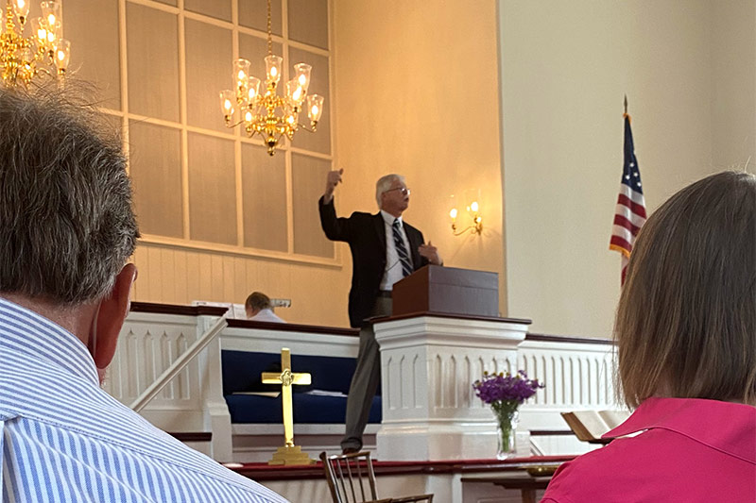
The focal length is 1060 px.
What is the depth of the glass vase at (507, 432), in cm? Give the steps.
Endpoints: (507, 413), (507, 458)
Physical size ≈ 25.5 cm
Size in the image = 458 − 413 = 45 px
Depth = focal length × physical size / size in the image = 1060 × 25.5 / 45 = 600.7 cm
